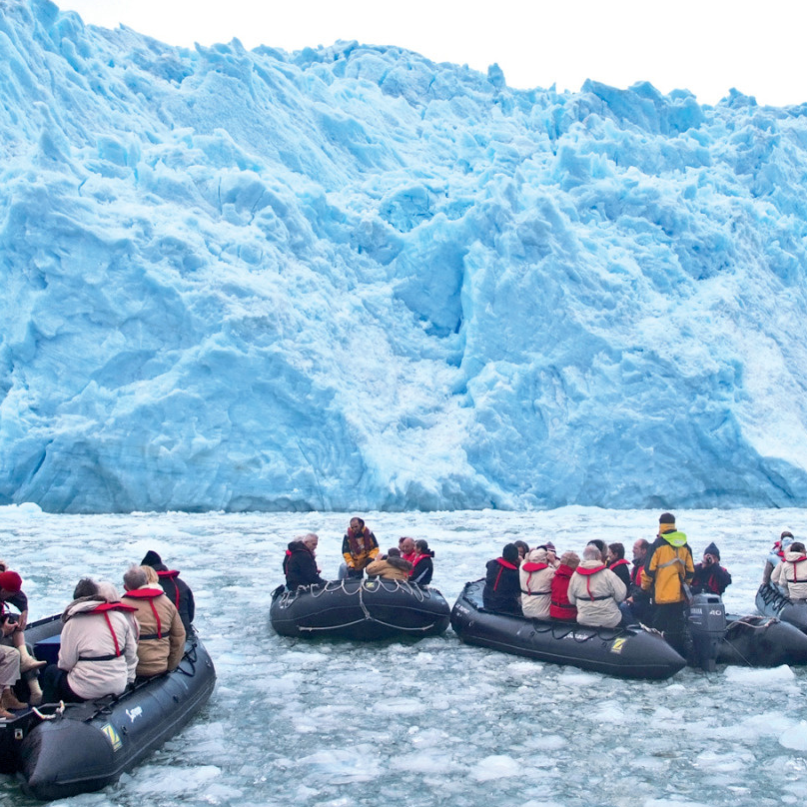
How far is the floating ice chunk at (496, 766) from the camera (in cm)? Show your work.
Edges: (470, 773), (519, 764)
Actual size ≈ 22.5 cm
Size in pixels = √((519 - 470)² + (773 - 764)²) = 50 px
Focal length ≈ 1010 px
Distance from the camera = focal length · actual size / size in pixels = 1010 · 22.5 / 50 = 454.5 cm
